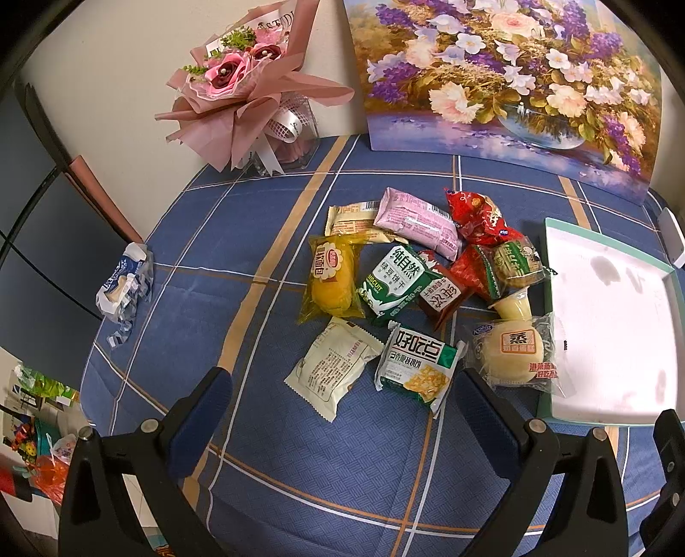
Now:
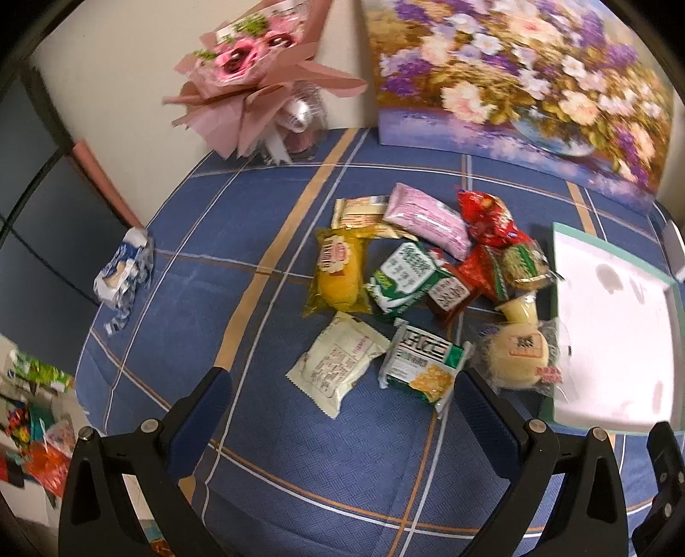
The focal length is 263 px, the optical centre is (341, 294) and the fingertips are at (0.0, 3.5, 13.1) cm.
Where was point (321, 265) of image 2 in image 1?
[314, 272]
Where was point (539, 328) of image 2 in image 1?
[533, 324]
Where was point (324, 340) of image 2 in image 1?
[320, 346]
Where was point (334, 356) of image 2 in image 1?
[329, 360]
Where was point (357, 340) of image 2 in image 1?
[351, 344]
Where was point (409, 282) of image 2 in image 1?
[400, 285]
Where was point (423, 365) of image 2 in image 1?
[417, 366]
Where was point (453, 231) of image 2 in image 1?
[443, 232]
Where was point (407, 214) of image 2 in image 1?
[396, 218]
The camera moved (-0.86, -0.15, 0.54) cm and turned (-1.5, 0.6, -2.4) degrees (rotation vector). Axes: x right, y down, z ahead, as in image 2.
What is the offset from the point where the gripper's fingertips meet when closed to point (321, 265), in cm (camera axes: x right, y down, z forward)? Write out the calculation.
Match in image 1: (314, 272)
Lens distortion: small
With the camera's turn undone = (314, 272) rotated by (1.5, -0.6, 2.4) degrees = (312, 264)
Parallax in x = 312 - 321 = -9 px, too small to triangulate
Estimated depth: about 24.8 cm
Right of the camera = (x - centre x) * depth / focal length = (321 - 341) * 24.8 / 263 = -1.9 cm
Down from the camera = (y - centre y) * depth / focal length = (265 - 294) * 24.8 / 263 = -2.7 cm
Offset = (right, down, depth) - fingertips = (-1.9, -2.7, 24.8) - (0.0, 3.5, 13.1) = (-1.9, -6.2, 11.7) cm
Is that point where the fingertips would close? no
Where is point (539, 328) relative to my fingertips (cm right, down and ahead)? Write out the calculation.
Match in image 1: (533, 324)
Lens distortion: too large to triangulate
Estimated depth: about 17.7 cm
Right of the camera: about 17.0 cm
Down from the camera: about 2.9 cm
Offset = (right, down, depth) - fingertips = (17.0, 2.9, 17.7) - (0.0, 3.5, 13.1) = (17.0, -0.6, 4.6) cm
Is that point where the fingertips would close? no
